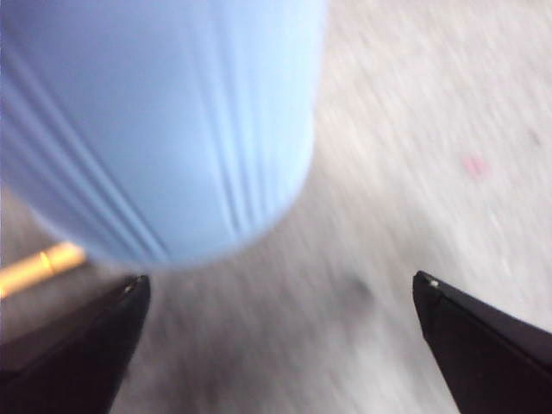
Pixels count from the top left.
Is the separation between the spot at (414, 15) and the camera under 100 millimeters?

No

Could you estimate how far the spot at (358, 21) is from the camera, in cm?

19.4 centimeters

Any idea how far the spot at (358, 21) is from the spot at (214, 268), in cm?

14.0 centimeters

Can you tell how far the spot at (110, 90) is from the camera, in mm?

86 millimeters

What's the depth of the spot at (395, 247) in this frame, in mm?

155 millimeters

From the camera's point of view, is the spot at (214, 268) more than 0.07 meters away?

Yes

